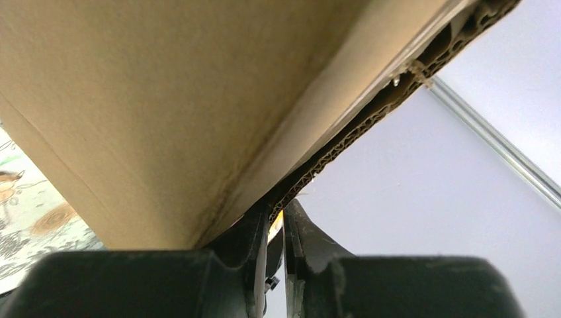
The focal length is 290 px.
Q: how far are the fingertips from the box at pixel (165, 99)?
about 3.4 in

